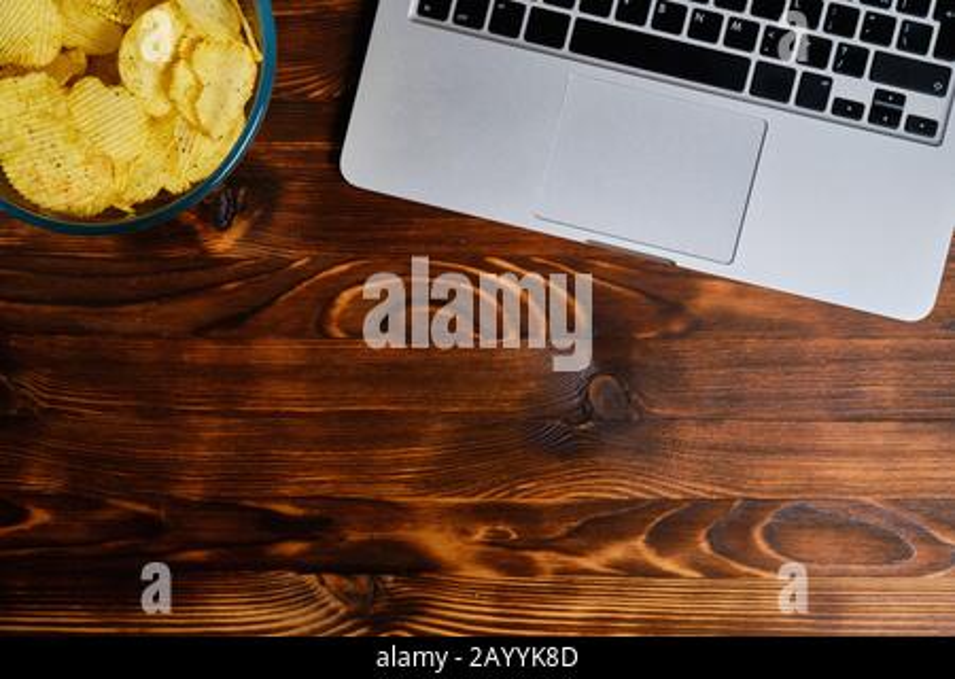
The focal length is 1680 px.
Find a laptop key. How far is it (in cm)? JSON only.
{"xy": [661, 56], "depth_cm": 86.0}
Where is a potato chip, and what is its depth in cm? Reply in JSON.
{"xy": [223, 83], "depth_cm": 83.6}
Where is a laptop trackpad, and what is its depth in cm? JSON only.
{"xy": [652, 168], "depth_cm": 87.6}
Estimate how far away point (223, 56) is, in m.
0.837
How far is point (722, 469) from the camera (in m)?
0.904
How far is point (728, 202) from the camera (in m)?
0.876
